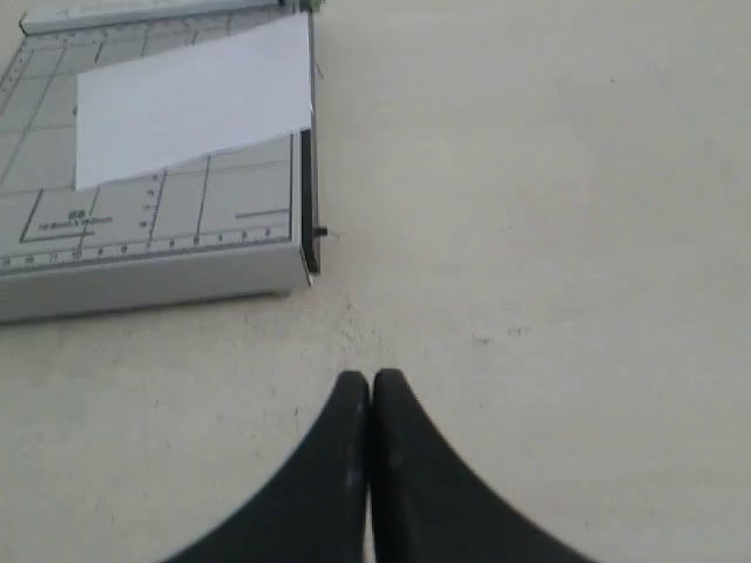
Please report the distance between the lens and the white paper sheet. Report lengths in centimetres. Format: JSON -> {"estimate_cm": 30.2}
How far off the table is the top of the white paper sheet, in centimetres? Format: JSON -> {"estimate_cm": 3.8}
